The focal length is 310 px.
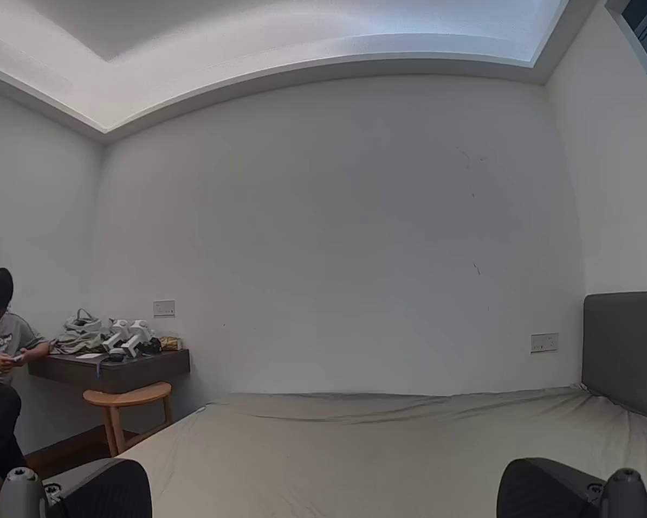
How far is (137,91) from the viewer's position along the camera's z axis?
190.7cm

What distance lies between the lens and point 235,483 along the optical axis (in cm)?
65.2

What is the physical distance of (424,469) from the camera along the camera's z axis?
2.277 feet

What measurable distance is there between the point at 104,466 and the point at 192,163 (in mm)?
2071

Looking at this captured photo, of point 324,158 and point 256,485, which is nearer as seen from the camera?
point 256,485

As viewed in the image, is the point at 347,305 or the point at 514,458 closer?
the point at 514,458

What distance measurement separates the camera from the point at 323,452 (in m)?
0.85

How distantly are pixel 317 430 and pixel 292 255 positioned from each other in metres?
0.89

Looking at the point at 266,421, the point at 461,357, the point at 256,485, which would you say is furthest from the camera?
the point at 461,357

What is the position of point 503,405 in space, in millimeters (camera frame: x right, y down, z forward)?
(818, 629, 1116)

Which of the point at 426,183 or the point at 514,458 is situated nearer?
the point at 514,458

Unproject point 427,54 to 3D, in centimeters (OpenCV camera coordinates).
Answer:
(59.4, -123.1, 151.9)

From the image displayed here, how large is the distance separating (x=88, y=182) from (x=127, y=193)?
1.388 ft

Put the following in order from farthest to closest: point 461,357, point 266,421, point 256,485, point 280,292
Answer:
point 280,292 > point 461,357 > point 266,421 > point 256,485

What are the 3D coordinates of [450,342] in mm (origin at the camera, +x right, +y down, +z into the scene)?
(633, 399, 1404)

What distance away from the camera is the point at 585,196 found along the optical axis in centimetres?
128.1

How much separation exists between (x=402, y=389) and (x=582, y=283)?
1175 mm

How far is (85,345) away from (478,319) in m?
2.17

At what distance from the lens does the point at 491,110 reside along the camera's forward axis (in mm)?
1546

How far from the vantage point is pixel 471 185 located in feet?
4.93

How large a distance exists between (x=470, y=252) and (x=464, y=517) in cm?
124.1

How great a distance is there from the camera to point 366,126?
1.66 meters

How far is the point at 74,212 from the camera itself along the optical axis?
5.841ft
